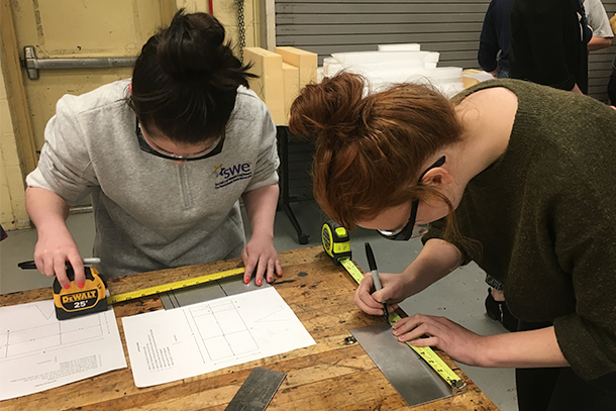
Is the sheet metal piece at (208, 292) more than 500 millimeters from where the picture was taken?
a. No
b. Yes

b.

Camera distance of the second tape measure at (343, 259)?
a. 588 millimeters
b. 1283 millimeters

b.

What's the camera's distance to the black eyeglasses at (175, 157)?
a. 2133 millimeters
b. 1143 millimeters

b.

